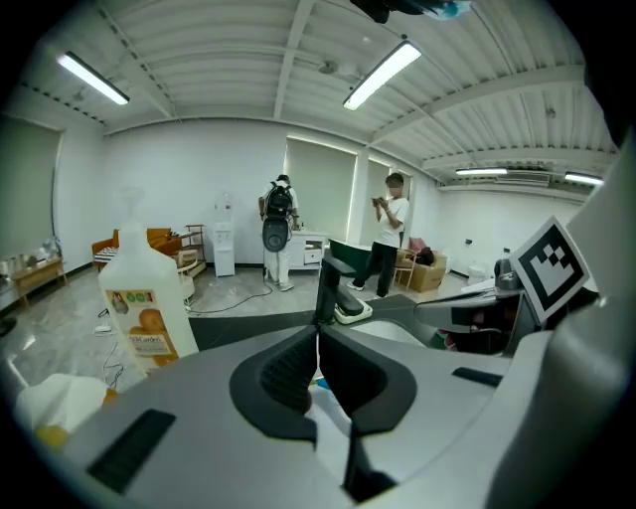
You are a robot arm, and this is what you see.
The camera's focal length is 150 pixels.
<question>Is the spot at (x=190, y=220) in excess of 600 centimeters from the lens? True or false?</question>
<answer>false</answer>
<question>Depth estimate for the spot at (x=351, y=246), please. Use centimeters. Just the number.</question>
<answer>280.2</answer>
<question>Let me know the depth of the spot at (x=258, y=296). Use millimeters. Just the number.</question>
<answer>1896</answer>
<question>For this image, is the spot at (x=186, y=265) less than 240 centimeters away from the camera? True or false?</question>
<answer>true</answer>
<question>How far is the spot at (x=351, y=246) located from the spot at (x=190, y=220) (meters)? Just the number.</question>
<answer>3.050</answer>
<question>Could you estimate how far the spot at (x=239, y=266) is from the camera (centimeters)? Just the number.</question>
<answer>274.5</answer>
